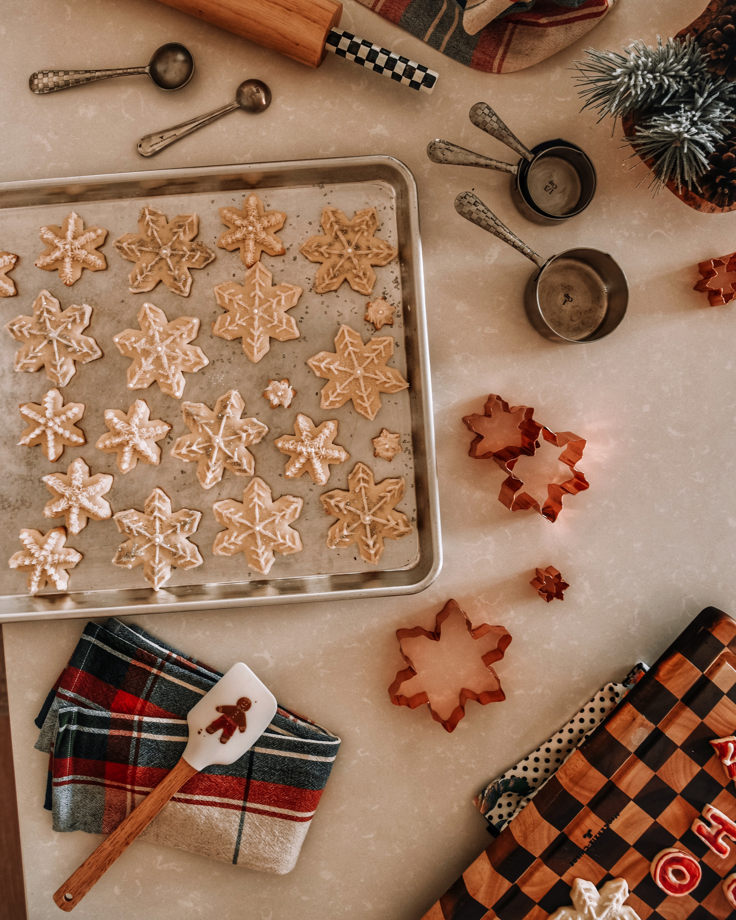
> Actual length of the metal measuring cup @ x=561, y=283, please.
The length of the metal measuring cup @ x=561, y=283 is about 0.157 m.
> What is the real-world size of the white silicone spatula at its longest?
A ruler laid along the white silicone spatula would read about 0.219 m.
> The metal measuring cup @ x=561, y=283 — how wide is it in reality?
A grasp on the metal measuring cup @ x=561, y=283 requires a jaw opening of about 0.071 m.
